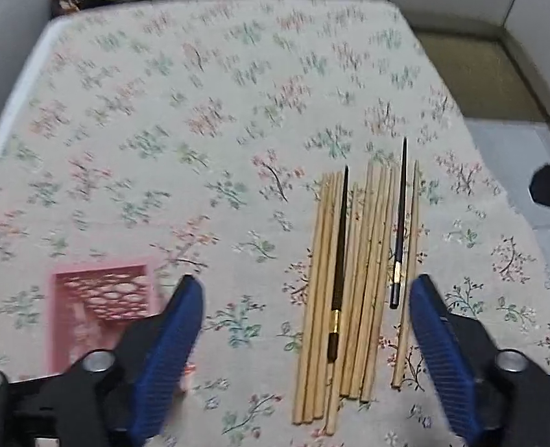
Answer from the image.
Camera distance of the spot at pixel (274, 425)?
1) 28.3 cm
2) 48.1 cm
Answer:
1) 28.3 cm
Need to know how much deeper the spot at pixel (161, 78) is than the spot at pixel (177, 169).
1) 16.4 cm
2) 10.2 cm
3) 6.4 cm
Answer:
3) 6.4 cm
What's the depth to the spot at pixel (472, 10)?
1) 26.3 cm
2) 96.3 cm
3) 13.8 cm
4) 50.3 cm
Answer:
2) 96.3 cm
